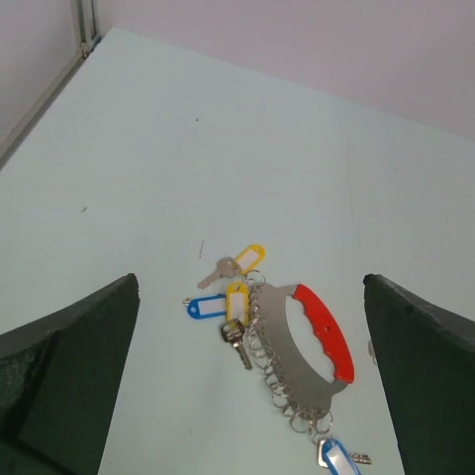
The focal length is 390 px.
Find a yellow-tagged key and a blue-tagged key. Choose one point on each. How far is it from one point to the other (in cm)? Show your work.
Yellow-tagged key: pixel (237, 307), depth ≈ 41.0 cm
Blue-tagged key: pixel (204, 307), depth ≈ 40.6 cm
Offset in the image plane ≈ 3.4 cm
Depth offset = 41.0 - 40.6 = 0.4 cm
Distance = sqrt(offset in the image plane^2 + depth offset^2) = sqrt(3.4^2 + 0.4^2) = 3.4 cm
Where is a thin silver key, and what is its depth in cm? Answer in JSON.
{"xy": [228, 267], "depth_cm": 44.0}
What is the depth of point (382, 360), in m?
0.131
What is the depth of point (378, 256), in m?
0.505
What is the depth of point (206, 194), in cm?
49.4
